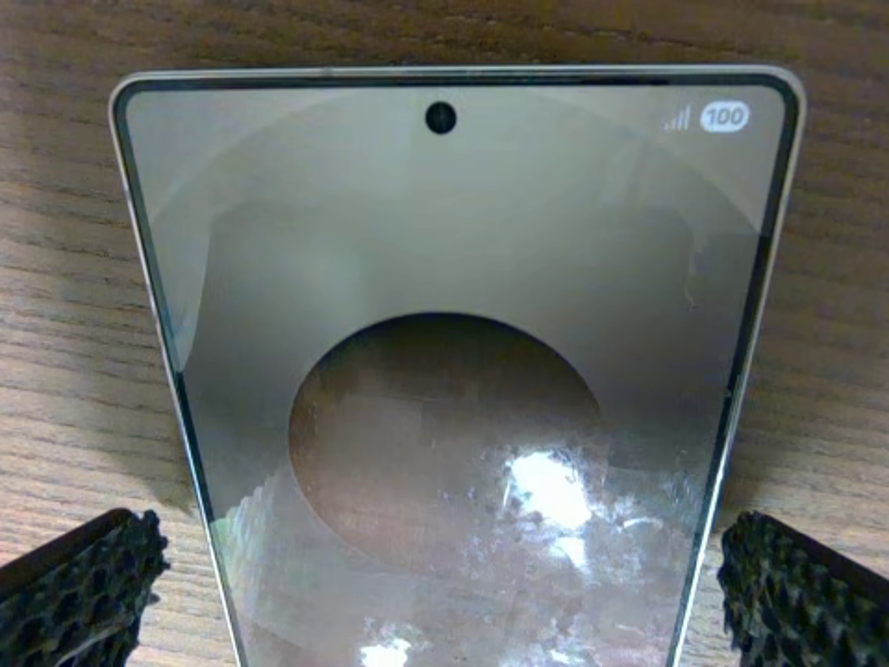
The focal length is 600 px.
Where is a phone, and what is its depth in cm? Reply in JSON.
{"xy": [456, 247], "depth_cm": 7.3}
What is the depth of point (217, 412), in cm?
8.6
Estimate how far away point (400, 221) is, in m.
0.072
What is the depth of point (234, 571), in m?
0.099
